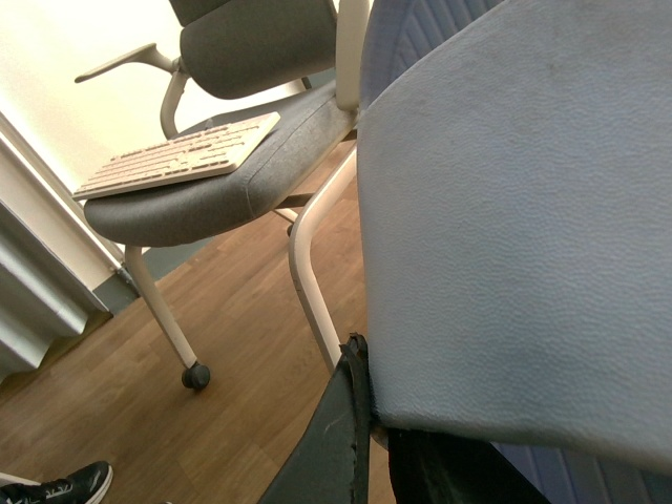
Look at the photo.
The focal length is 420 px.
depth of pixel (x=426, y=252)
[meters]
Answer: 0.07 meters
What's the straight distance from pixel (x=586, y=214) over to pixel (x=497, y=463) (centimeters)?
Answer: 4 centimeters
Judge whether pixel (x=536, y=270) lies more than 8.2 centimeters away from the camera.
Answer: no
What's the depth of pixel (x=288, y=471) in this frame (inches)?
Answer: 2 inches
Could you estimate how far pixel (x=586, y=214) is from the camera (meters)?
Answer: 0.06 meters
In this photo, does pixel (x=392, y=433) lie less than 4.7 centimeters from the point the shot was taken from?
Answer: no
